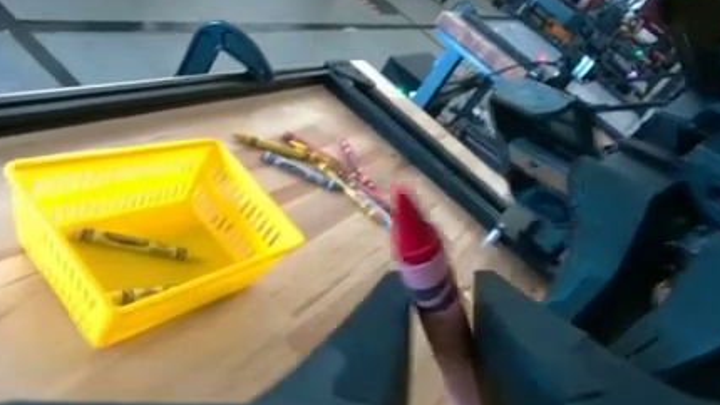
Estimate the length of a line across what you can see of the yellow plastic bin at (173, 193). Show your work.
True size ≈ 14.8 cm
Opposite edges: (36, 264), (249, 174)
Size in pixels = √((249 − 36)² + (264 − 174)²) = 231 px
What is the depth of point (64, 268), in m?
0.292
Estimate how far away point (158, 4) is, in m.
2.611
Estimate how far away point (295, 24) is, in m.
3.390
